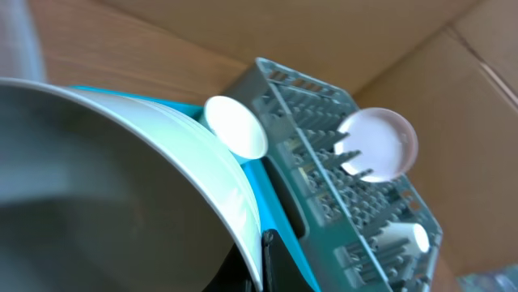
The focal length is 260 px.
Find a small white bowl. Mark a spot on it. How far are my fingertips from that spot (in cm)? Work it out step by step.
Where the fingertips would meet: pixel (257, 240), depth ≈ 9.5 cm
Small white bowl: pixel (384, 137), depth ≈ 66.2 cm
Ahead = object depth - fingertip depth = 66.2 - 9.5 = 56.7 cm
Right of the fingertips ≈ 31.5 cm
Down from the fingertips ≈ -5.8 cm
Straight-line distance = √(ahead² + right² + down²) = √(56.7² + 31.5² + (-5.8)²) = 65.1 cm
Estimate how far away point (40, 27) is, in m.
0.330
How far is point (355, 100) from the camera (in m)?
1.158
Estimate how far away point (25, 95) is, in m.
0.082
